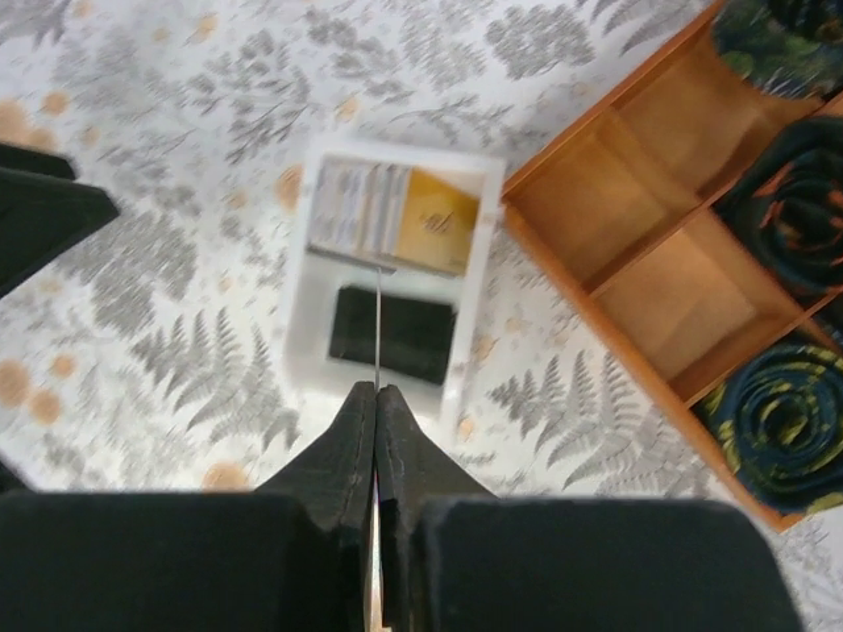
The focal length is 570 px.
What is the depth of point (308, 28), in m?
0.43
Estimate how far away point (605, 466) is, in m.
0.39
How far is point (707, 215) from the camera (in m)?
0.33
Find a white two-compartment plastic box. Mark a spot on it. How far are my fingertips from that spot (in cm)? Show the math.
Where the fingertips would meet: at (377, 392), depth ~ 14.9 cm
White two-compartment plastic box: at (319, 375), depth ~ 41.1 cm
Ahead = object depth - fingertip depth = 41.1 - 14.9 = 26.2 cm
Right of the fingertips ~ -4.3 cm
Down from the fingertips ~ 2.0 cm
Total distance = sqrt(ahead**2 + right**2 + down**2) = sqrt(26.2**2 + (-4.3)**2 + 2.0**2) = 26.6 cm
